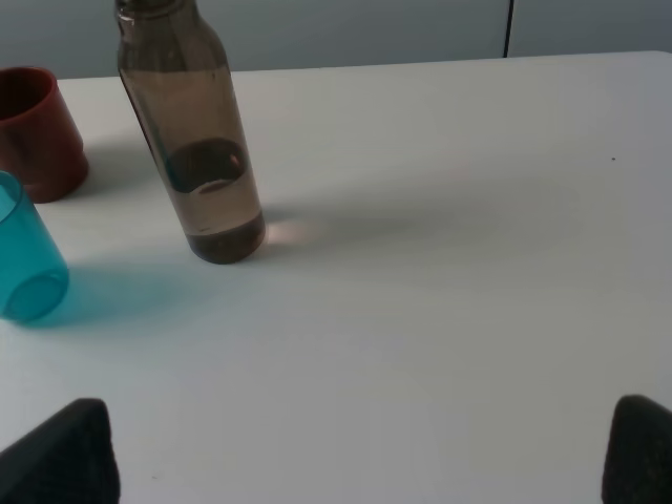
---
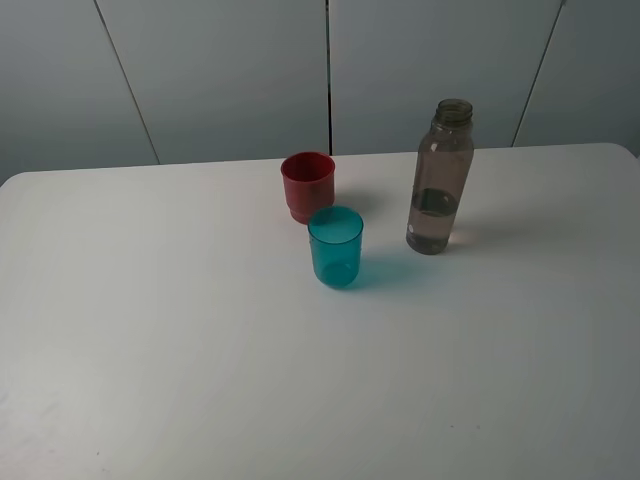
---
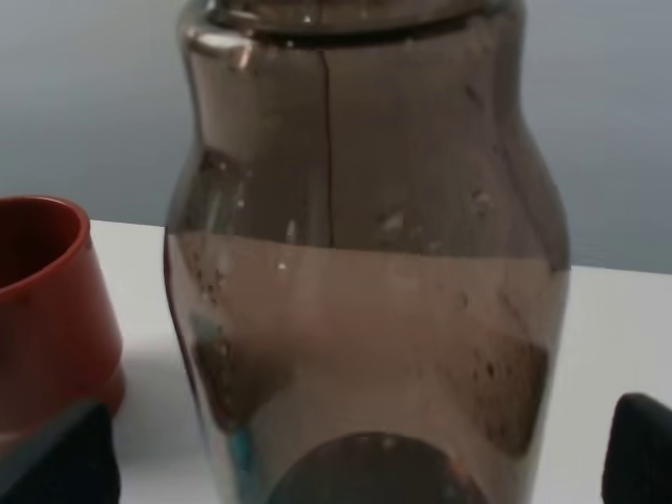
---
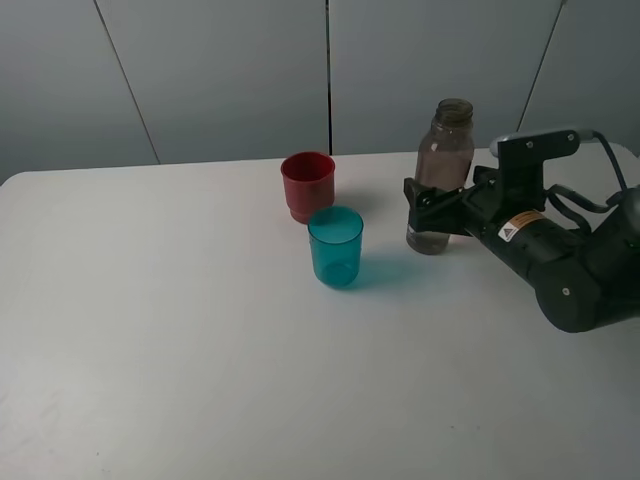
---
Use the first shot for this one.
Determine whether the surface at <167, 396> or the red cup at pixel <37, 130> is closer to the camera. surface at <167, 396>
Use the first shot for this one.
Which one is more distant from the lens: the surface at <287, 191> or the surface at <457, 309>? surface at <287, 191>
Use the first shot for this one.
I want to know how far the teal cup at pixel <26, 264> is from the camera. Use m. 0.434
